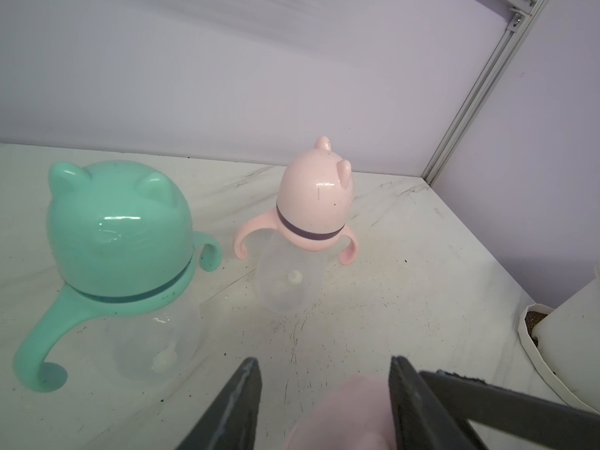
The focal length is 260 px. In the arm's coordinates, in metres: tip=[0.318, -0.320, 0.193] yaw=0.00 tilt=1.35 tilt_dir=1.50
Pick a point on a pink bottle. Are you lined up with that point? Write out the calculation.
Pink bottle: pixel (308, 218)
Going straight down, the gripper lands: below the picture
Offset right in the picture ≈ -0.007 m
Offset up in the picture ≈ 0.123 m
Picture right, in the arm's axes = (cos(yaw), sin(yaw)) = (cos(0.00), sin(0.00)) = (1.000, 0.000)
Picture up, in the arm's axes = (-sin(yaw), cos(yaw)) = (0.000, 1.000)
Move = offset right * picture right + offset up * picture up = -0.007 * (1.000, 0.000) + 0.123 * (0.000, 1.000) = (-0.007, 0.123) m
Target = tip + move = (0.318, -0.320) + (-0.007, 0.123) = (0.311, -0.197) m
Distance to move = sqrt((-0.007)^2 + 0.123^2) = 0.123 m
Lined up (within 0.02 m)? 0.123 >= 0.02, so no
